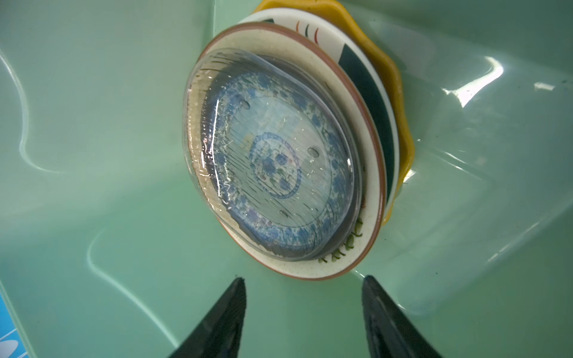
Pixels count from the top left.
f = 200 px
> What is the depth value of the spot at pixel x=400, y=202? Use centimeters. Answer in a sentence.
In this image, the depth of the spot at pixel x=400, y=202 is roughly 17.6 cm.
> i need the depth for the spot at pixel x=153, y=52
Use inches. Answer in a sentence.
Measured from the camera, the spot at pixel x=153, y=52 is 7.1 in away.
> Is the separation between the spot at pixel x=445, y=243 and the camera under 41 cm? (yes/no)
yes
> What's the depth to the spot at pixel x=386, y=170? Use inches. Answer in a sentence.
The depth of the spot at pixel x=386, y=170 is 4.9 in.
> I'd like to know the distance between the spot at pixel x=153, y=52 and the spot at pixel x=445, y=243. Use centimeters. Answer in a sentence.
The spot at pixel x=445, y=243 lies at a distance from the spot at pixel x=153, y=52 of about 29.8 cm.
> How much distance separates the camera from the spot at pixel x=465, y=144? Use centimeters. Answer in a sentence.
The distance from the camera to the spot at pixel x=465, y=144 is 14.0 cm.
